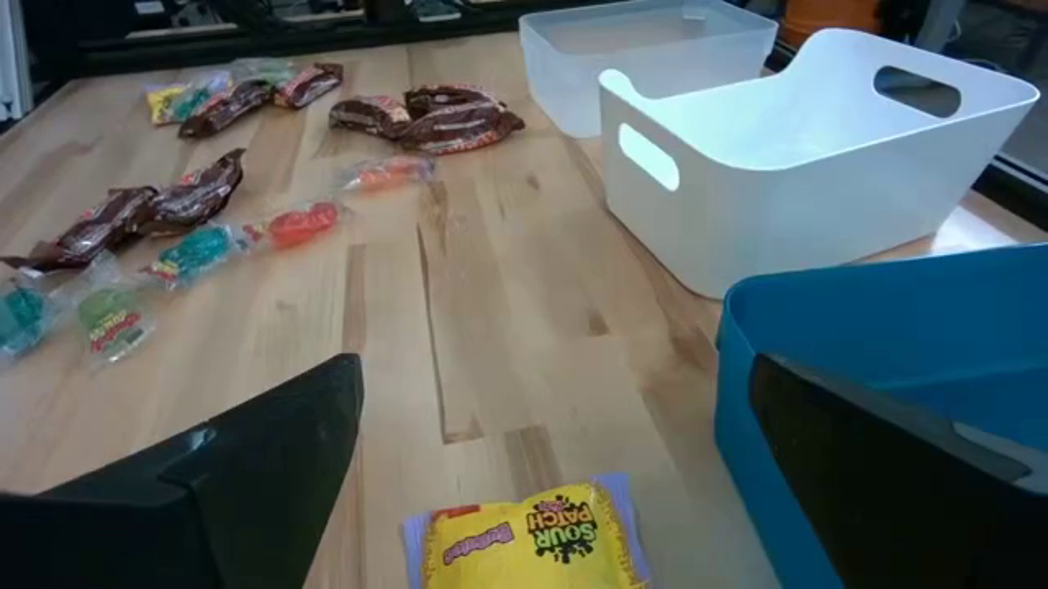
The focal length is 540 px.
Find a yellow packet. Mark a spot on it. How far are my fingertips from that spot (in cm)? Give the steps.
Where the fingertips would meet: pixel (575, 383), depth ~ 10.9 cm
Yellow packet: pixel (528, 535), depth ~ 17.7 cm
Ahead = object depth - fingertip depth = 17.7 - 10.9 = 6.8 cm
Right of the fingertips ~ -0.9 cm
Down from the fingertips ~ 6.2 cm
Distance = sqrt(ahead**2 + right**2 + down**2) = sqrt(6.8**2 + (-0.9)**2 + 6.2**2) = 9.2 cm
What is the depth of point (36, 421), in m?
0.221
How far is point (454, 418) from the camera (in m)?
0.216
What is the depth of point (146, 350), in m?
0.246
